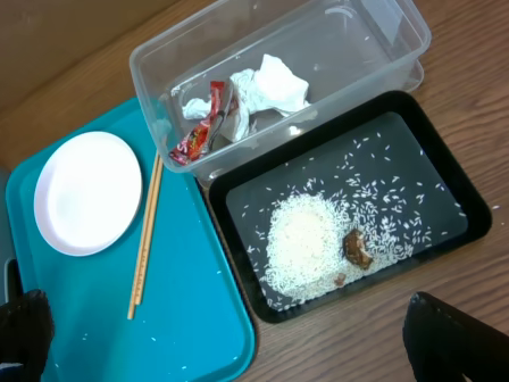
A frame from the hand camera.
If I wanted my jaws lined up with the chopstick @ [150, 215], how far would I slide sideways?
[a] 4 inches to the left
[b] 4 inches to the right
[a]
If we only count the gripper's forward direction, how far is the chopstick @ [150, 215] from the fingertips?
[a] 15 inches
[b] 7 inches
[a]
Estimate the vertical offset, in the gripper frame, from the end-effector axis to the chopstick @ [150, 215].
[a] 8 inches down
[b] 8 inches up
[a]
